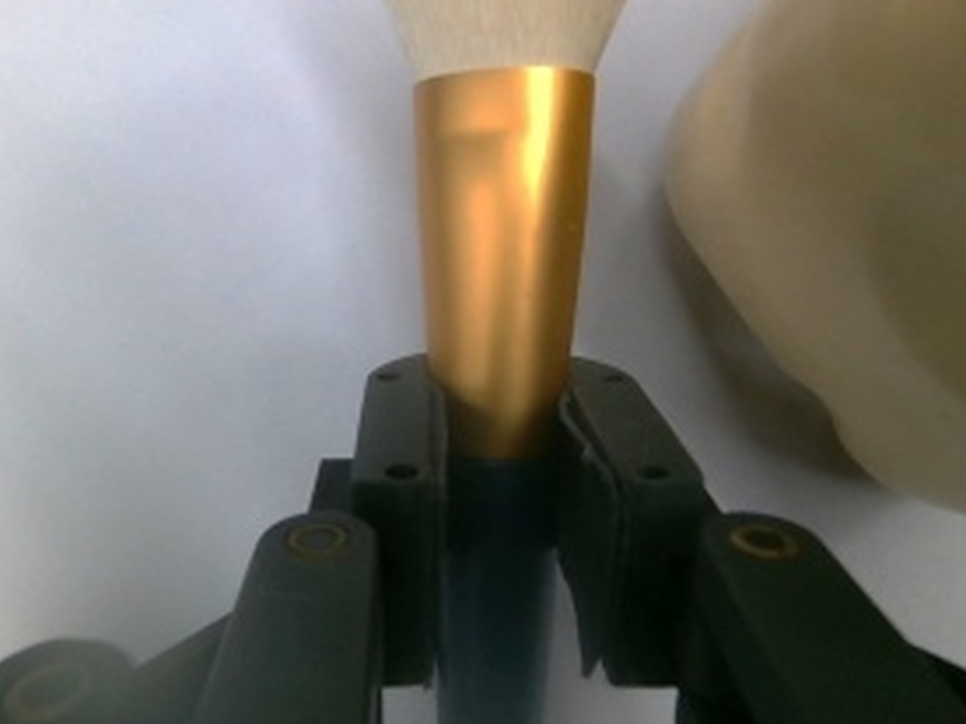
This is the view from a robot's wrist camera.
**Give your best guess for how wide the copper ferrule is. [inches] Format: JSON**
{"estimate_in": 0.7}

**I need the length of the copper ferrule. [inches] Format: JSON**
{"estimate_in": 1.6}

